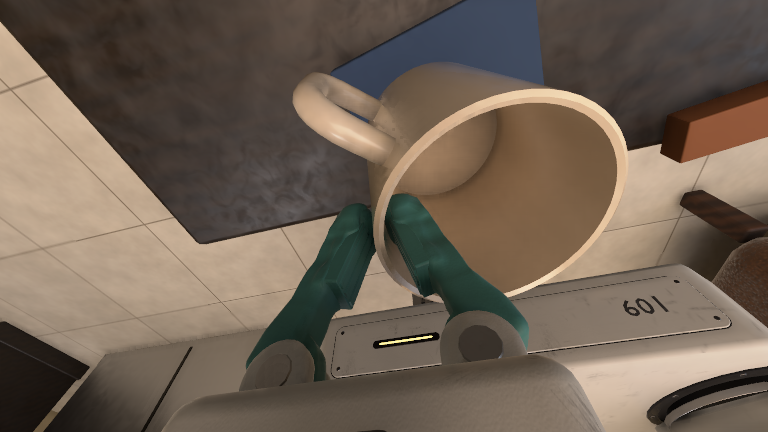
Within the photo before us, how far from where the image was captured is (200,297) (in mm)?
1322

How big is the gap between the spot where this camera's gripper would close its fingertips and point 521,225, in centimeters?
7.3

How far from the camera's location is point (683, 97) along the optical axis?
1.147ft

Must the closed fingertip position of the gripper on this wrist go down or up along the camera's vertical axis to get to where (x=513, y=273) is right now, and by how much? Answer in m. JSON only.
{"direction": "down", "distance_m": 0.026}

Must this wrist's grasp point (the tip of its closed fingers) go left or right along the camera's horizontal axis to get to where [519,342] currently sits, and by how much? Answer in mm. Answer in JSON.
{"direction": "right", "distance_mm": 30}

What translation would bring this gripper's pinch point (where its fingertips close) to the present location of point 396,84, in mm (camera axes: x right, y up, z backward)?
(7, 69, -18)

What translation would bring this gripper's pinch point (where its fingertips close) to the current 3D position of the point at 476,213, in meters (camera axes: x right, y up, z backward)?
(0.057, 0.002, -0.043)

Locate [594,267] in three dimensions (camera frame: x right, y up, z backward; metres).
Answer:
(0.934, -0.228, -1.214)

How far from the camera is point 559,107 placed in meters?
0.091

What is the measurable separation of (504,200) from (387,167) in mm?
96

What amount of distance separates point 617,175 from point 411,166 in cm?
10.8

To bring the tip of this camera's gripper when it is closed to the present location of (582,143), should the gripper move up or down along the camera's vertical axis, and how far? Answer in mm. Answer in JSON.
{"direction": "up", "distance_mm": 28}

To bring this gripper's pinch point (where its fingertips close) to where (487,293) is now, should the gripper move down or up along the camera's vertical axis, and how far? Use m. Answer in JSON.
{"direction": "down", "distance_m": 0.019}

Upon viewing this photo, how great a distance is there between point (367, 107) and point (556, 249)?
0.109 metres

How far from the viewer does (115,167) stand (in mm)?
915

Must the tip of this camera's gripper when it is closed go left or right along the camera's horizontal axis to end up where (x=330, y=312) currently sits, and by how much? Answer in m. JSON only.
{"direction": "left", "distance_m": 0.017}

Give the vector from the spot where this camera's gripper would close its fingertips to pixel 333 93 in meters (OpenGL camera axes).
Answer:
(-0.022, 0.056, -0.001)

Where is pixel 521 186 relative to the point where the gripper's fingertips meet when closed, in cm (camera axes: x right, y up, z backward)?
(7.5, 1.7, -2.5)

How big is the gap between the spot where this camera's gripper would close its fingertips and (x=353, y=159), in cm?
29.0

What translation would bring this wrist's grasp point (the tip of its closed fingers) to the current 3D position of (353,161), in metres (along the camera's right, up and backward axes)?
(-0.043, 0.080, -0.276)
